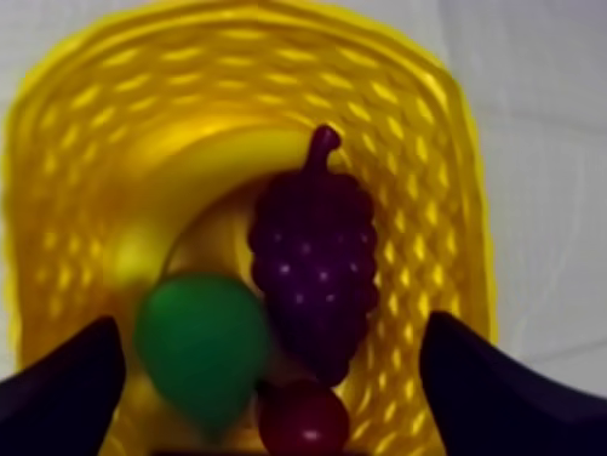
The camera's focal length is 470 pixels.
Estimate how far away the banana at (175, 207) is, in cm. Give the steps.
Physical span: about 10.3 cm
Edge pixels: (109, 262), (274, 127)
Apparent span = sqrt((274 - 109)^2 + (262 - 127)^2) = 213 px
Depth = focal length * physical span / apparent span = 470 * 10.3 / 213 = 22.7 cm
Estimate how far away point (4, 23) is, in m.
0.235
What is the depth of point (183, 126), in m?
0.224
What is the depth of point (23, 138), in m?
0.139
